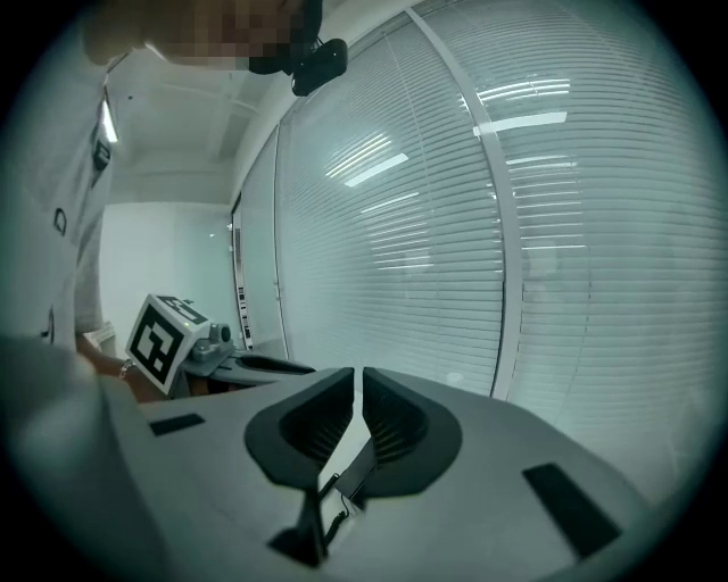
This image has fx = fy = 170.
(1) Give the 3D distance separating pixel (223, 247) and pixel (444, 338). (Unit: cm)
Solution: About 296.1 cm, straight-line.
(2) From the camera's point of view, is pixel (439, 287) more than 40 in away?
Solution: No.
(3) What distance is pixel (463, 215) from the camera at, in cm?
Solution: Depth: 32.8 cm.
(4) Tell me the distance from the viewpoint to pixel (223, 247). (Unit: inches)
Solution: 82.7 in from the camera.
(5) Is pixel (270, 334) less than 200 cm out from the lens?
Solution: Yes.
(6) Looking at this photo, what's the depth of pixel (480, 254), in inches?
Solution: Estimated at 12.5 in.
